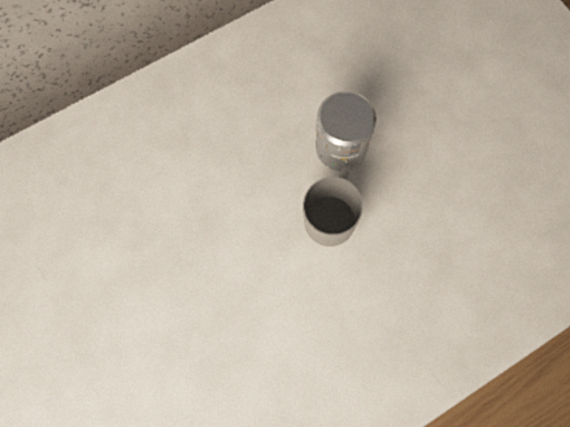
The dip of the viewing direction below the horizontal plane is 77 deg.
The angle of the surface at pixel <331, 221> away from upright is 90 deg.
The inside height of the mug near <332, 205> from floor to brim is 3.5 inches.
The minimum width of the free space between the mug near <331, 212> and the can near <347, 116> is 0.2 inches.
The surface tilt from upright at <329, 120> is 90 deg.
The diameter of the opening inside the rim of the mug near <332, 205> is 2.8 inches.
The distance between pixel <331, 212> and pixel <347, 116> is 5.7 inches.
